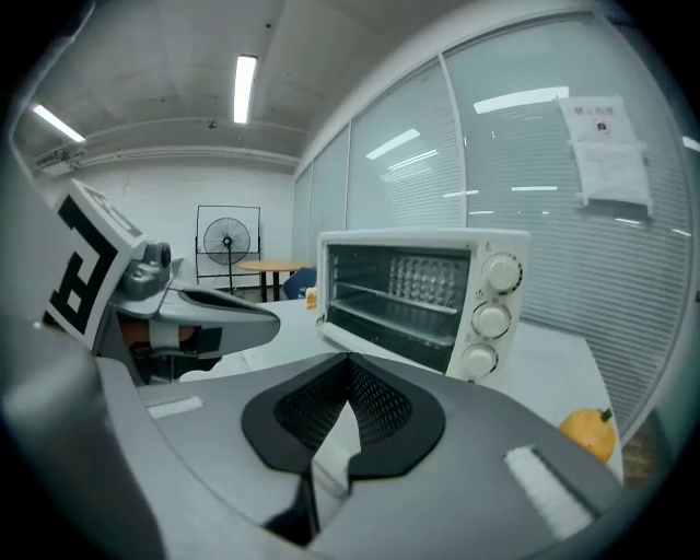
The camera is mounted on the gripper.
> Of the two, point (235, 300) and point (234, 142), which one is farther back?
Point (234, 142)
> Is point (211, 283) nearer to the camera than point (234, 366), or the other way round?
Point (234, 366)
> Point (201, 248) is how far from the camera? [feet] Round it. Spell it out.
Eight feet
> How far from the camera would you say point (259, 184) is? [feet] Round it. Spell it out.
Ten feet
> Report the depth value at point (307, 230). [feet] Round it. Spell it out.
Eight feet
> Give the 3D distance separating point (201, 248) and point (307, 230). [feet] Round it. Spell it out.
Seven feet
